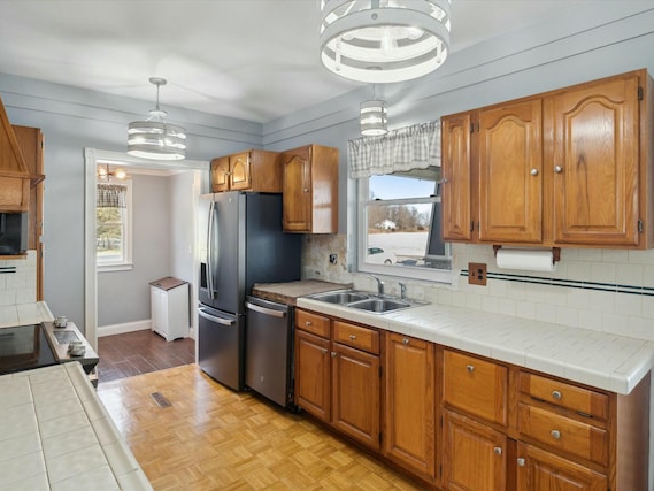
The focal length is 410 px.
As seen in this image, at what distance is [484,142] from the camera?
227 centimetres

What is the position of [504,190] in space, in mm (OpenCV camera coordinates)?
(942, -294, 2199)

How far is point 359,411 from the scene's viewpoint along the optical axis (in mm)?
2620

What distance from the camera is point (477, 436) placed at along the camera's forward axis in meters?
1.97

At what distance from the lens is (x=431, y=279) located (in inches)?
119

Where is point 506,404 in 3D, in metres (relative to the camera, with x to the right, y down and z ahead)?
(0.81, 0.71, 1.86)

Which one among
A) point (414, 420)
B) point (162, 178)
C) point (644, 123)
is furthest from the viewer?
point (162, 178)

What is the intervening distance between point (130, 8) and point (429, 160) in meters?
2.03

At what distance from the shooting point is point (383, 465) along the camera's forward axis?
2528 millimetres

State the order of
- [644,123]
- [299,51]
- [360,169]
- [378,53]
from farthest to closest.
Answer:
[360,169] > [299,51] > [644,123] > [378,53]

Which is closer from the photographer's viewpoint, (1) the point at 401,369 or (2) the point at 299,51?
(1) the point at 401,369

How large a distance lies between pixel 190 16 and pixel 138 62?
33.0 inches

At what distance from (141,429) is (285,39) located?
2.83 m

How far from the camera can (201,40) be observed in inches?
104

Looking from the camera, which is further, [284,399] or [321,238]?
[321,238]

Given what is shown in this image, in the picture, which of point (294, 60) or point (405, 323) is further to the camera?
point (294, 60)

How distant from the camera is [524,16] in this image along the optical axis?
233cm

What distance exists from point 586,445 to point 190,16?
284 centimetres

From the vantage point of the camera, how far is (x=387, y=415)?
244cm

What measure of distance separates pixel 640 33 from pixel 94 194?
3.94 meters

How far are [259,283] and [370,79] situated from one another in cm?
245

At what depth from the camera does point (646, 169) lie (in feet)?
5.76

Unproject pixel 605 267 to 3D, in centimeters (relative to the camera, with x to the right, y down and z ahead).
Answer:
(142, 11, 211)
